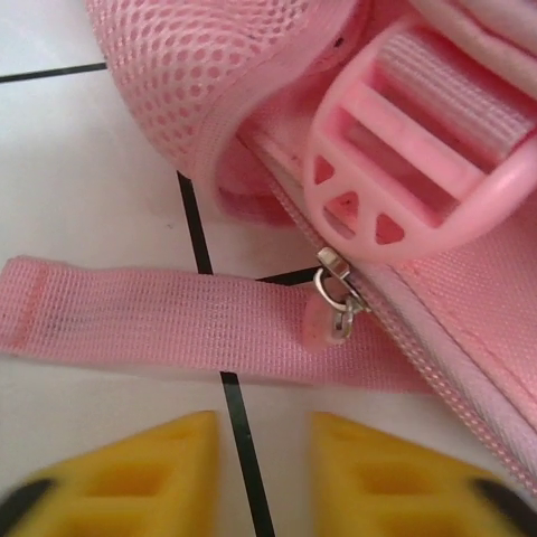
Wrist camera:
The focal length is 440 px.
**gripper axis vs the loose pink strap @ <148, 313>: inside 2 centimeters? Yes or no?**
no

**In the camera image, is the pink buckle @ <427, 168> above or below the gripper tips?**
above

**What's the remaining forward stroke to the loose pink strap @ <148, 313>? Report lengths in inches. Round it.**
1 inch

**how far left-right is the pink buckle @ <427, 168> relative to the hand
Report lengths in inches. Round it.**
1 inch to the right

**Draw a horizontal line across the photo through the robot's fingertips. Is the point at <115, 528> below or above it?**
below

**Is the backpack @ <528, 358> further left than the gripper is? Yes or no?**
no

